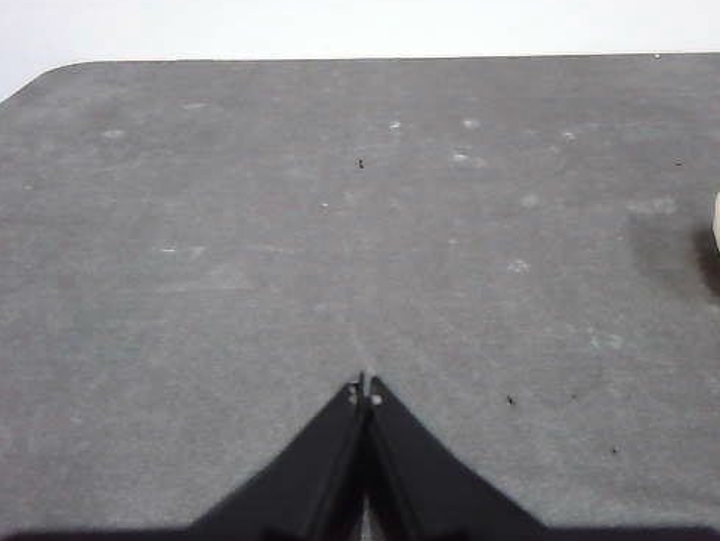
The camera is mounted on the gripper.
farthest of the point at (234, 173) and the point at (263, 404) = point at (234, 173)
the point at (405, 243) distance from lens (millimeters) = 410
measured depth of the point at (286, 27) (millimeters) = 714
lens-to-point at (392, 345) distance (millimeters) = 329
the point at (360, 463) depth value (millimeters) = 115
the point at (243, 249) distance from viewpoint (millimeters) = 406
